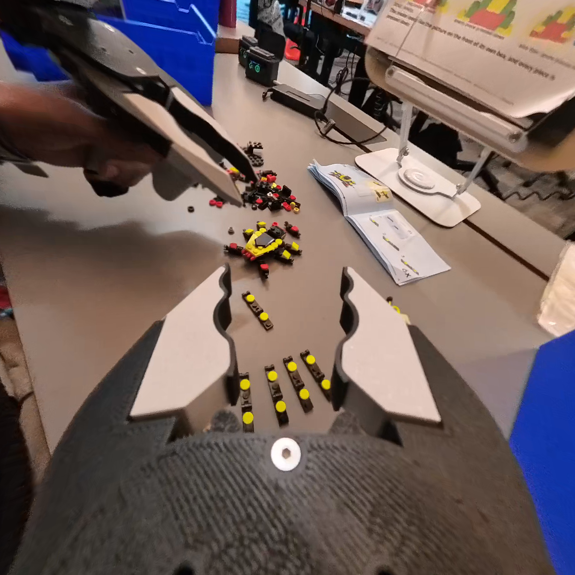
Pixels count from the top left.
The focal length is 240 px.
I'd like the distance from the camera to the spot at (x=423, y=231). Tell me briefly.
0.39m.
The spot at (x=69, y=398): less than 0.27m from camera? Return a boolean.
True
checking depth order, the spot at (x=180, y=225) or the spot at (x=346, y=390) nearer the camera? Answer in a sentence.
The spot at (x=346, y=390) is nearer the lens.
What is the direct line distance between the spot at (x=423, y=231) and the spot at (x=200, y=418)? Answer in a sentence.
They're about 0.42m apart.
